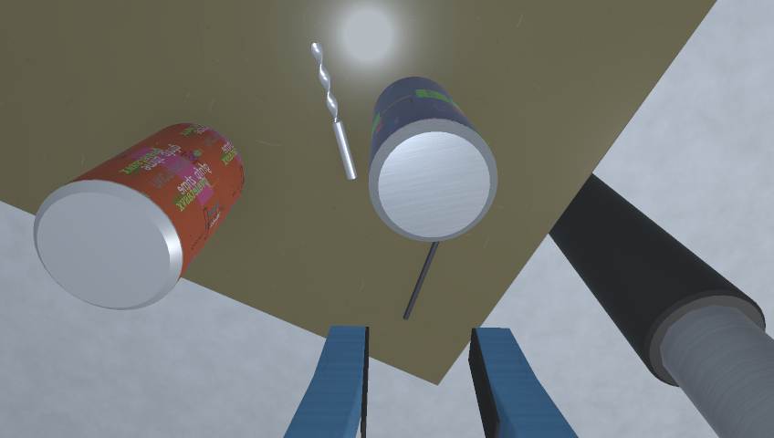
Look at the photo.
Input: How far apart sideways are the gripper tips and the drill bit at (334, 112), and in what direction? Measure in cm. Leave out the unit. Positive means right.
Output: -4.0
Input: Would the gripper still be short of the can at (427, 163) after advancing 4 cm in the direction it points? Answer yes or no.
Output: Yes.
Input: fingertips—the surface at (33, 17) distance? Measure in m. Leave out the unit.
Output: 0.319
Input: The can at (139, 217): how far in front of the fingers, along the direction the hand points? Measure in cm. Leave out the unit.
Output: 10.2
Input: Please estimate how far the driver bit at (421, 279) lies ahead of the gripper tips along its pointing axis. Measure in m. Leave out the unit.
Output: 0.216
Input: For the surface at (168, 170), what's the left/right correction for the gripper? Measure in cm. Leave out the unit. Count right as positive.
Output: -11.5
